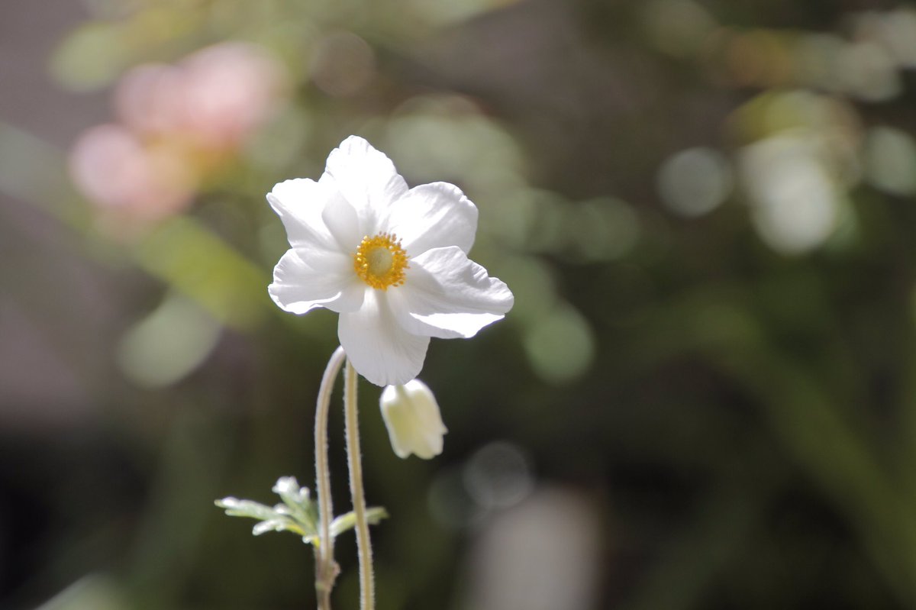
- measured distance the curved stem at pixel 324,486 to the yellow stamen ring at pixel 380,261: 2.4 inches
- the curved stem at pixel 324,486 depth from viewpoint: 14.6 inches
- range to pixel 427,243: 15.1 inches
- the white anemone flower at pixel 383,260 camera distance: 15.1 inches
